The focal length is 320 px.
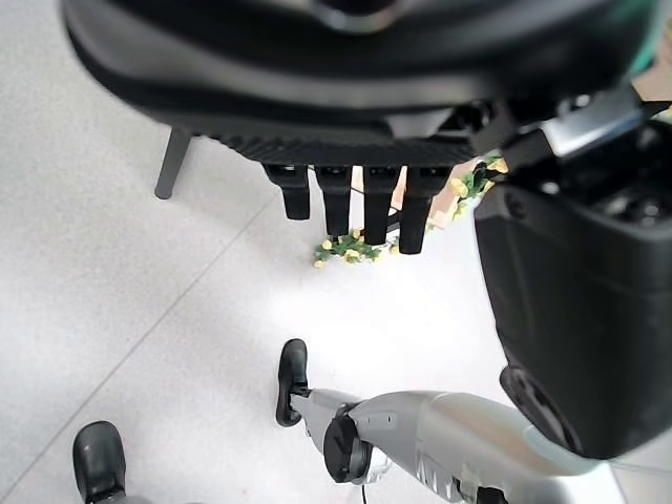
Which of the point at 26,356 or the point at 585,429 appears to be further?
the point at 26,356

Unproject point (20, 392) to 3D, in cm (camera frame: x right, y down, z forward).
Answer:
(-51.0, 19.6, 47.7)

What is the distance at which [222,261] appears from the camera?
67.3 cm

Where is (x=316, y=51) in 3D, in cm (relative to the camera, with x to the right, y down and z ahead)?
(-0.5, -3.0, 4.6)

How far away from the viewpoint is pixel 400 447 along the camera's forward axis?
0.325 metres

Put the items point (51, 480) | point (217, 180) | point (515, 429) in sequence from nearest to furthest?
1. point (515, 429)
2. point (51, 480)
3. point (217, 180)

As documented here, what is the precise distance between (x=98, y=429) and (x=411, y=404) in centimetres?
51.8

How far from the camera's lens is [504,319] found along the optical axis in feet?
0.256

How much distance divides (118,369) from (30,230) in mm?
267

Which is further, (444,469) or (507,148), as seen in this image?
(444,469)

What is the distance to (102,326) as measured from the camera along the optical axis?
547mm

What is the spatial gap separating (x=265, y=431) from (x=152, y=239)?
1.450 feet

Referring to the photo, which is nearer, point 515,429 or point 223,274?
point 515,429

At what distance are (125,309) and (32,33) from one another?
1.751ft

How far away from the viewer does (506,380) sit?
9.1 centimetres

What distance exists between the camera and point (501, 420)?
263 mm

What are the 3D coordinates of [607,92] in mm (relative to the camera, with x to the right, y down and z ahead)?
(42, -29, 54)

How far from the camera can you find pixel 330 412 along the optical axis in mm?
479

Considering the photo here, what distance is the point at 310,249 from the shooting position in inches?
31.74

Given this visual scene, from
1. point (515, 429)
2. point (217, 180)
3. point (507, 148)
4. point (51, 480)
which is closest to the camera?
point (507, 148)

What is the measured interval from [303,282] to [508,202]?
0.728 metres

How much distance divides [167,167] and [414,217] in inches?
21.10

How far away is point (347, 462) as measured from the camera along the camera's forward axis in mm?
388
